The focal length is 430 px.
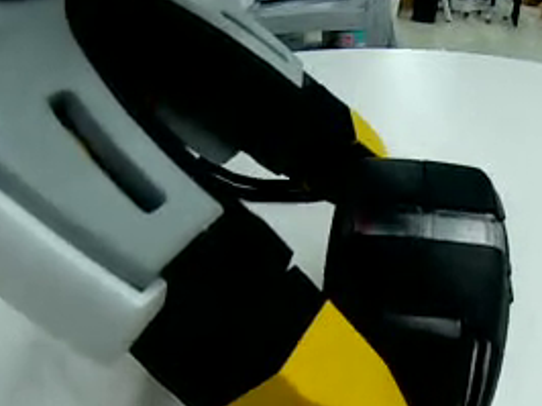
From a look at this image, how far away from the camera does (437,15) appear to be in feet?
12.37

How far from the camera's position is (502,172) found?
9.74 inches

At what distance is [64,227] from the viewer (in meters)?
0.05

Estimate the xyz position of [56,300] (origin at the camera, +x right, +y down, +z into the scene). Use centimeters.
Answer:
(-3.1, 1.1, 5.4)

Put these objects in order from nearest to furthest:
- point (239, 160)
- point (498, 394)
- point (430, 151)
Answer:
point (498, 394), point (430, 151), point (239, 160)

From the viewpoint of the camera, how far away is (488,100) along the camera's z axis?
0.34 meters

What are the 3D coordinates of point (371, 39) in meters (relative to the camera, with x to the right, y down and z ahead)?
(0.197, -0.376, 0.914)

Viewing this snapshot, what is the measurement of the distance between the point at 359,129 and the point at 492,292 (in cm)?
7.8

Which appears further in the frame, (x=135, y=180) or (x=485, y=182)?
(x=485, y=182)

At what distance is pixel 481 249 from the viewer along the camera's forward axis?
0.270ft

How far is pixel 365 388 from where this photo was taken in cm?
6.7

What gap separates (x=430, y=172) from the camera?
0.338 ft

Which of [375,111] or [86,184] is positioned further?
[375,111]

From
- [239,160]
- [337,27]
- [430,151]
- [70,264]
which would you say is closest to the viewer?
[70,264]

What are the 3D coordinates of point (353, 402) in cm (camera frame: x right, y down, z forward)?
(1.3, 3.2, 6.4)

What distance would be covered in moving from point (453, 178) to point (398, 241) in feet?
0.08

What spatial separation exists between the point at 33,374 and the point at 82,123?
0.570 ft

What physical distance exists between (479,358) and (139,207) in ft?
0.23

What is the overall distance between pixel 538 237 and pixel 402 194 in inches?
5.73

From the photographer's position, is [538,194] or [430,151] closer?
[538,194]

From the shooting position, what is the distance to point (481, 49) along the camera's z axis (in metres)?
2.91

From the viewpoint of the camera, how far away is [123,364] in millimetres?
177

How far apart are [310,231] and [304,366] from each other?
6.43 inches
